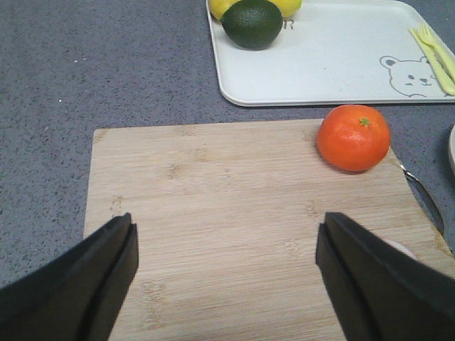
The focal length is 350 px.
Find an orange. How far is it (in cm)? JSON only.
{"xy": [352, 141], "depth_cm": 34.3}
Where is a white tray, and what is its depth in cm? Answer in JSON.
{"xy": [348, 51], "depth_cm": 54.4}
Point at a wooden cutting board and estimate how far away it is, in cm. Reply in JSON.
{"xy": [228, 200], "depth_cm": 33.6}
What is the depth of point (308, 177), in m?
0.367
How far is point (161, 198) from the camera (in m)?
0.329
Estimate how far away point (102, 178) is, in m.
0.335
